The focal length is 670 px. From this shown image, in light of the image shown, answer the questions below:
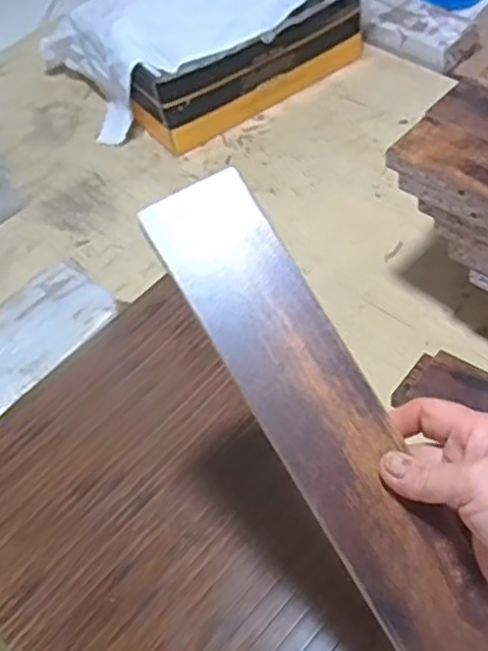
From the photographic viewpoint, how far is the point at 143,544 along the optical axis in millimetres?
504

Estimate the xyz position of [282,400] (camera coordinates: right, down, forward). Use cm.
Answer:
(2.2, 4.2, 34.8)

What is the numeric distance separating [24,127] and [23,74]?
0.108 meters

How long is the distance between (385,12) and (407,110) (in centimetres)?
17.9

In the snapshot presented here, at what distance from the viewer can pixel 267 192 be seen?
843 millimetres

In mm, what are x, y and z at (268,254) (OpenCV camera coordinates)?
(16, -35, 375)

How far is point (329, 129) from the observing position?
0.899 m

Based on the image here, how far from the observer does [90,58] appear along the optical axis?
96.1cm

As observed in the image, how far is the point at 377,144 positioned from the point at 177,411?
1.539 feet

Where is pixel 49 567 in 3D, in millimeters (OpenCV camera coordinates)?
(-145, 187, 508)

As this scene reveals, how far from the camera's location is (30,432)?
0.591 metres

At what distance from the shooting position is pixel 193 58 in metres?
0.856

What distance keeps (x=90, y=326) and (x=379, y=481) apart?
1.287 feet

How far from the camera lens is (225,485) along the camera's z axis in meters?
0.517

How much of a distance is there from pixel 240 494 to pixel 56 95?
0.719 meters

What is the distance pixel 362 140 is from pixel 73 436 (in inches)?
20.63

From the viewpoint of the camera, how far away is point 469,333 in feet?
2.119

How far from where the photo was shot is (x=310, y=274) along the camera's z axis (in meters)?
0.749
